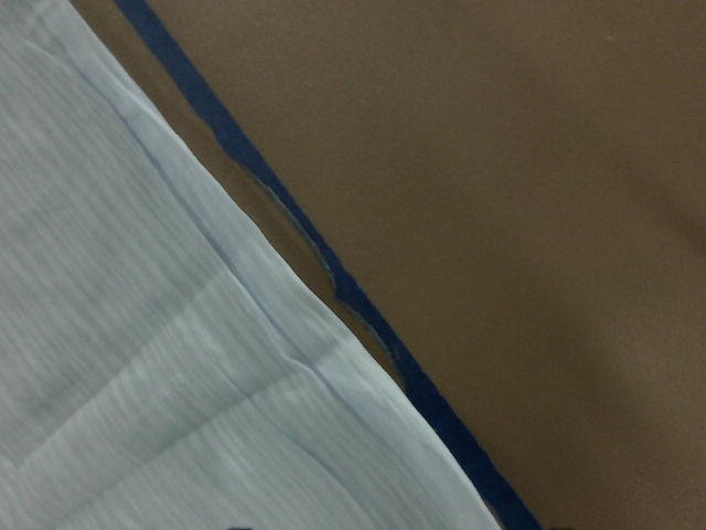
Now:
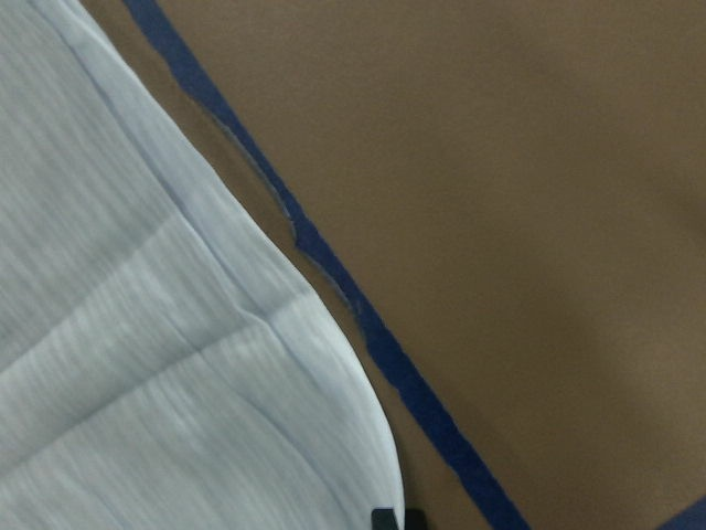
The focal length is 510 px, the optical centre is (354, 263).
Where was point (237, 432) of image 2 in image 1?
[287, 472]
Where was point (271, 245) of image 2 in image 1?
[314, 297]
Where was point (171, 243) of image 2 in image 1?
[220, 297]
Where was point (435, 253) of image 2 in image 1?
[467, 300]
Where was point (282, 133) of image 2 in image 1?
[321, 192]
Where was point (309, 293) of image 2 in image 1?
[352, 340]
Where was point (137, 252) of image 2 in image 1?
[188, 306]
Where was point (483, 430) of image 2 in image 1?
[518, 466]
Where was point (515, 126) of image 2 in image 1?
[538, 180]
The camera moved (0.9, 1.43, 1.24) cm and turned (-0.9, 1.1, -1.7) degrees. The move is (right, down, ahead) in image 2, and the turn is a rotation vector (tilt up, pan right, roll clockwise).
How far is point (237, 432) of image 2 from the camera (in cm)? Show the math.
Match in image 1: (287, 472)
Lens distortion: small
Corrected for the turn = (287, 472) rotated by (0.9, -1.1, 1.7) degrees = (271, 461)
Parallax in x = 271 − 237 = 34 px
Pixels from centre = 271 − 354 = -83 px
Depth = (focal length × move right − pixels from centre × move ahead) ÷ parallax = (510 × 0.9 − (-83) × 1.24) ÷ 34 = (459 − (-102.92)) ÷ 34 = 561.92 ÷ 34 = 16.5 cm
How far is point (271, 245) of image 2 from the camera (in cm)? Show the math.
Match in image 1: (314, 297)
Lens distortion: small
Corrected for the turn = (314, 297) rotated by (0.9, -1.1, 1.7) degrees = (303, 288)
Parallax in y = 288 − 245 = 43 px
Pixels from centre = 288 − 263 = 25 px
Depth = (focal length × move down − pixels from centre × move ahead) ÷ parallax = (510 × 1.43 − 25 × 1.24) ÷ 43 = (729.3 − 31) ÷ 43 = 698.3 ÷ 43 = 16.2 cm
